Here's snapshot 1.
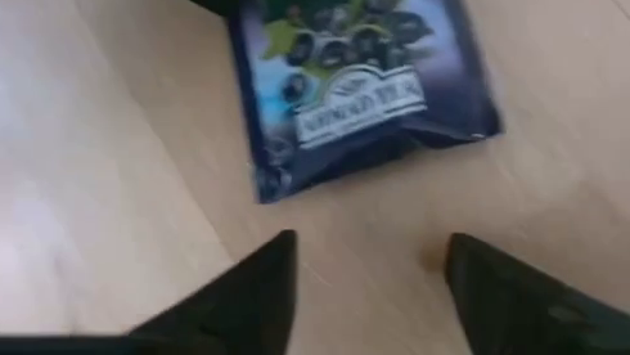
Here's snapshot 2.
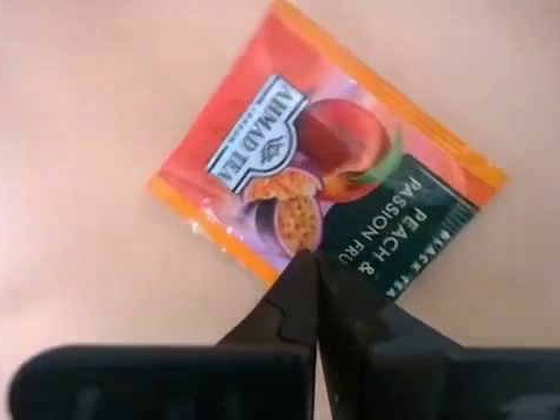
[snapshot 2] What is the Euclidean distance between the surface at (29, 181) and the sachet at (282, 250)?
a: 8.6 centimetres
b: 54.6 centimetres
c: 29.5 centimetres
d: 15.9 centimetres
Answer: a: 8.6 centimetres
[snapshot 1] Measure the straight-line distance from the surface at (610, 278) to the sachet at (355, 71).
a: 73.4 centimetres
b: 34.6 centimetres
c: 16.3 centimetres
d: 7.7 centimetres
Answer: d: 7.7 centimetres
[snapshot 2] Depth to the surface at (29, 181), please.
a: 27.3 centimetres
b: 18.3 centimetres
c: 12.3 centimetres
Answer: c: 12.3 centimetres
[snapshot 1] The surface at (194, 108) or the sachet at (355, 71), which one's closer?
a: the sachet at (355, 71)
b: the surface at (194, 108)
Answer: a: the sachet at (355, 71)
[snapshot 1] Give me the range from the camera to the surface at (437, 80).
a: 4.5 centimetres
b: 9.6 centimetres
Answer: b: 9.6 centimetres
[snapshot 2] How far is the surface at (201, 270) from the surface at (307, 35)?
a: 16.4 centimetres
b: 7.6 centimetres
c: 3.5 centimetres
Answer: b: 7.6 centimetres
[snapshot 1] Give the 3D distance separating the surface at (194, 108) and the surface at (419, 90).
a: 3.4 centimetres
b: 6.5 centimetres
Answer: b: 6.5 centimetres
